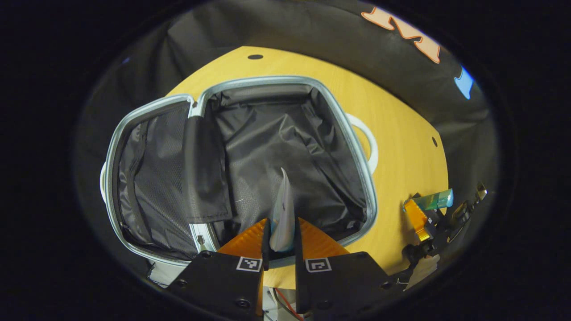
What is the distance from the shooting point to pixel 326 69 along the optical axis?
0.378 meters

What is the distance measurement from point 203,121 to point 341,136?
8.03 inches

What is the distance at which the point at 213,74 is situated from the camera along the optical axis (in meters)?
0.295

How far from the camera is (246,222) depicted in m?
0.184

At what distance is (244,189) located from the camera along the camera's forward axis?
0.201 meters

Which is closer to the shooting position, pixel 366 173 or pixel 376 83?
pixel 366 173

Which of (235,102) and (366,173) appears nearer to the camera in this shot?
(366,173)

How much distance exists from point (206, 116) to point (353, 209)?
0.902 ft

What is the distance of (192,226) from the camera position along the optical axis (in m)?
0.121

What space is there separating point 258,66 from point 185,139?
35.1cm

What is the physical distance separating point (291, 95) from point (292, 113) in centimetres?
4.0

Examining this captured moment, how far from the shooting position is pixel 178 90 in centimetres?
25.5

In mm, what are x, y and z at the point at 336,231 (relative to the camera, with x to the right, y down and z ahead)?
(76, 116, 181)

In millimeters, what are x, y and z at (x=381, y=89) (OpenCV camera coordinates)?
(378, -329, 399)

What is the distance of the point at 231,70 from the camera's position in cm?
30.9

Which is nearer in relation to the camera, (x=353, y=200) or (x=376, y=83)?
(x=353, y=200)

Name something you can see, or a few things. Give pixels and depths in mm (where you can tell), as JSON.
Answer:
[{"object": "flat pale tube", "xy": [283, 214]}, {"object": "open suitcase", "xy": [250, 160], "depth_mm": 218}]

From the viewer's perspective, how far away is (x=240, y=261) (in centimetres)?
6.0
